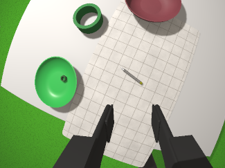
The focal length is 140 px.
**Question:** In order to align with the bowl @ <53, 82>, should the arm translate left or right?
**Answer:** My answer: left.

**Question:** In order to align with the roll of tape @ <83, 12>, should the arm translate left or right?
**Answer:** My answer: left.

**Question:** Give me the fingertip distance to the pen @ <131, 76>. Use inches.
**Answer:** The pen @ <131, 76> is 11.6 inches away.

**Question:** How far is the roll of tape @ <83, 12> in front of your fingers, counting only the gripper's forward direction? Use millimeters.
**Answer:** Approximately 334 millimeters.

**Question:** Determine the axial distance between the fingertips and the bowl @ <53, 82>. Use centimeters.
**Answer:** The bowl @ <53, 82>: 28.1 centimeters.

